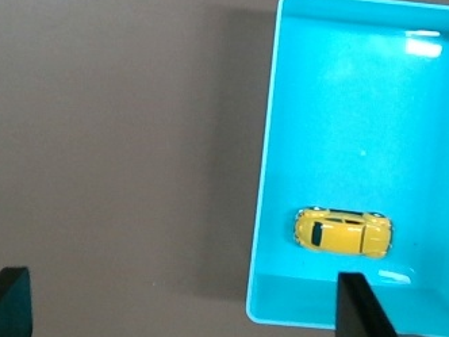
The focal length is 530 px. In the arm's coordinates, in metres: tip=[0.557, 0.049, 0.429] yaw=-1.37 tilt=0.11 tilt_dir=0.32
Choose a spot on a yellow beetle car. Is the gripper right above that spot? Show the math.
Yellow beetle car: at (322, 229)
Spot straight below the gripper: (214, 143)
Error right in the picture: about 0.115 m
Error up in the picture: about -0.092 m
Picture right, in the arm's axes = (cos(yaw), sin(yaw)) = (cos(-1.37), sin(-1.37)) = (0.199, -0.980)
Picture up, in the arm's axes = (-sin(yaw), cos(yaw)) = (0.980, 0.199)
Move = error right * picture right + error up * picture up = 0.115 * (0.199, -0.980) + (-0.092) * (0.980, 0.199) = (-0.067, -0.131) m
New position = tip + move = (0.557, 0.049) + (-0.067, -0.131) = (0.490, -0.082) m
Length of the move = sqrt((-0.067)^2 + (-0.131)^2) = 0.147 m
Lined up (within 0.02 m)? 0.147 >= 0.02, so no
